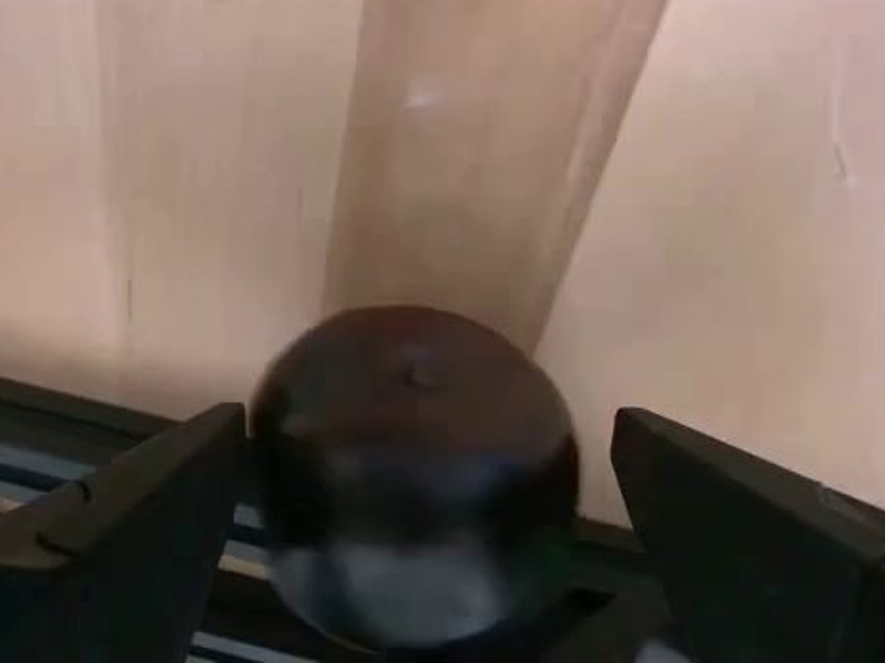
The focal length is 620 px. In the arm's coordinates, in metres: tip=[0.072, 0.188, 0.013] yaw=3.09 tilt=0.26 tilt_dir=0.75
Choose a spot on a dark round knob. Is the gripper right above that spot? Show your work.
Dark round knob: pixel (410, 455)
Going straight down, the gripper lands at: (441, 427)
Error right in the picture ≈ -0.003 m
Error up in the picture ≈ 0.005 m (as if seen from straight overhead; perspective puts the point's pixel below the landing spot)
Picture right, in the arm's axes = (cos(yaw), sin(yaw)) = (cos(3.09), sin(3.09)) = (-0.999, 0.052)
Picture up, in the arm's axes = (-sin(yaw), cos(yaw)) = (-0.052, -0.999)
Move = error right · picture right + error up · picture up = -0.003 · (-0.999, 0.052) + 0.005 · (-0.052, -0.999) = (0.003, -0.005) m
Target = tip + move = (0.072, 0.188) + (0.003, -0.005) = (0.075, 0.183) m
Distance to move = √(0.003² + (-0.005)²) = 0.006 m
Lined up (within 0.02 m)? 0.006 < 0.02, so yes
